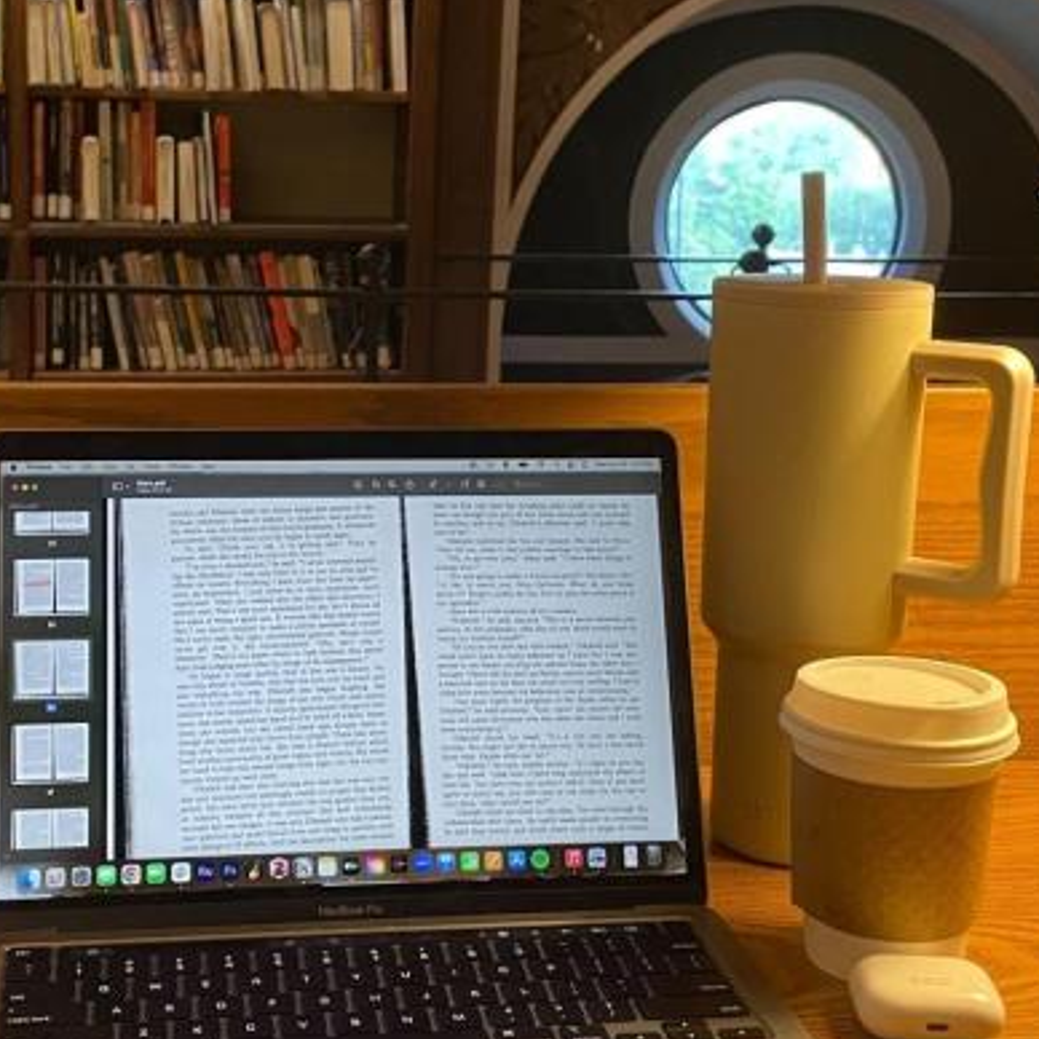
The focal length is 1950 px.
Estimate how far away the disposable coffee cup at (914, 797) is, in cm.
101.2
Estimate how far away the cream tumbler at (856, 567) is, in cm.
113.0
